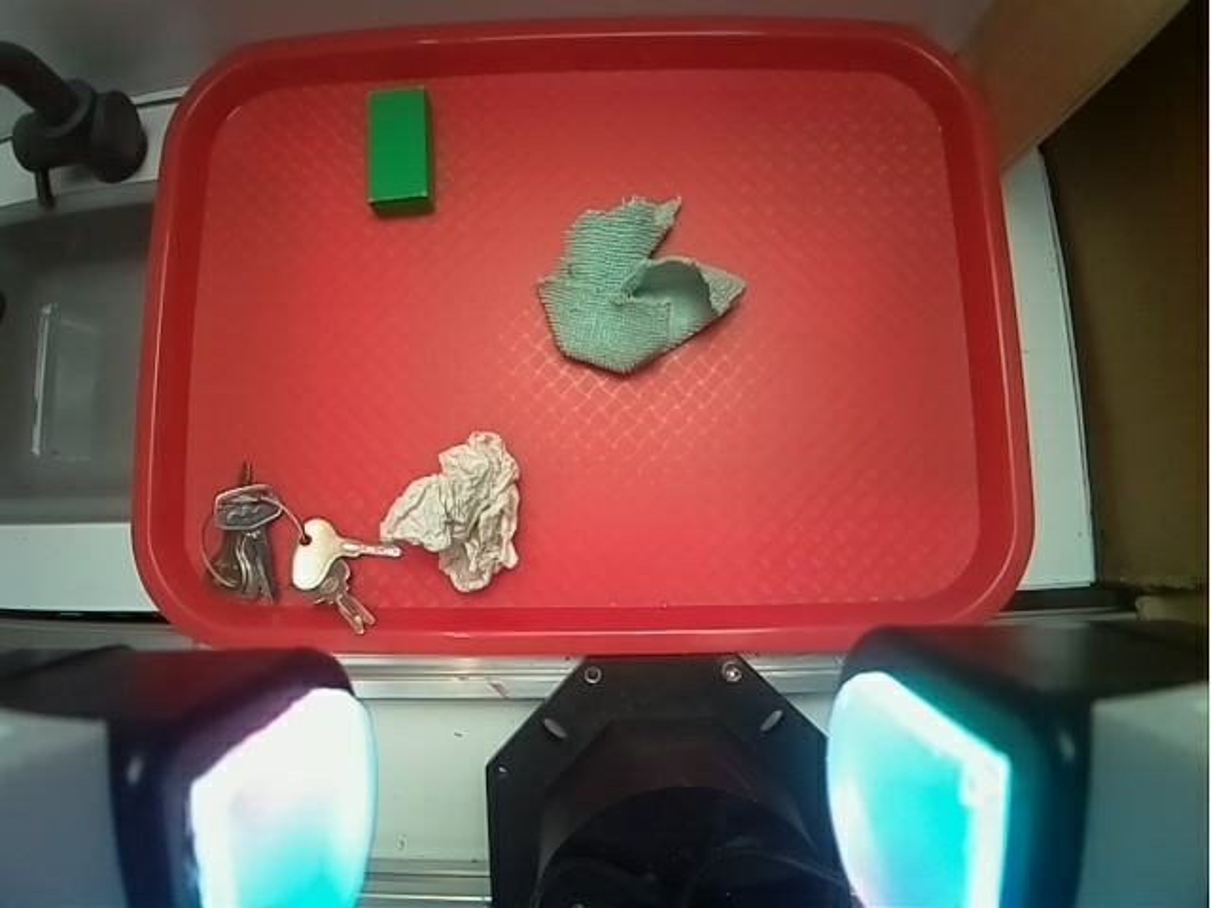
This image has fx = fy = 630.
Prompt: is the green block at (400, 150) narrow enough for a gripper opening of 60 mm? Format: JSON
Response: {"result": true}

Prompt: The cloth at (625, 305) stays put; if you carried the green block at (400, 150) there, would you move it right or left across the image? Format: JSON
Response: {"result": "right"}

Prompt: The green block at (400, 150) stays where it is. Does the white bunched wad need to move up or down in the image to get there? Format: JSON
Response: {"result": "up"}

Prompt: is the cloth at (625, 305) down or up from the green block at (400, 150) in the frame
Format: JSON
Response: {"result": "down"}

